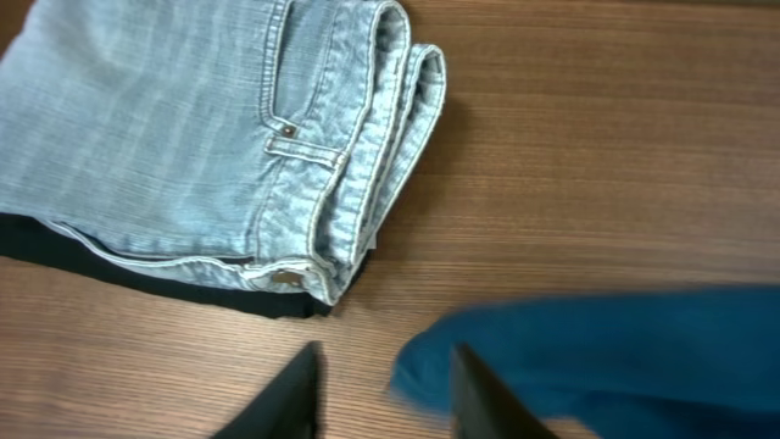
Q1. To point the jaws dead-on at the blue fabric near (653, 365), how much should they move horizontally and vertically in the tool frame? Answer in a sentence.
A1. The in-plane displacement from the gripper axis to the blue fabric near (653, 365) amounts to 17.7 cm to the right and 13.0 cm down.

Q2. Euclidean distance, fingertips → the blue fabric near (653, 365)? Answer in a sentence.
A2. The separation between the fingertips and the blue fabric near (653, 365) measures 25.1 cm.

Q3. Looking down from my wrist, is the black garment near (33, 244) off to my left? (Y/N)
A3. Y

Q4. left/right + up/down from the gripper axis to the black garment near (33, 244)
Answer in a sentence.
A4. In the gripper frame, pointing the fingers straight at the black garment near (33, 244) calls for a shift of 25.8 cm to the left and 6.8 cm down.

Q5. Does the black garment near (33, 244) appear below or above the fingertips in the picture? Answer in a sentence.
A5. In the picture, the black garment near (33, 244) is above the fingertips.

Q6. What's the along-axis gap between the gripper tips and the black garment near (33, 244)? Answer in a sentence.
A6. Only counting the approach direction, the black garment near (33, 244) is forward of the fingertip plane by 17.5 cm.

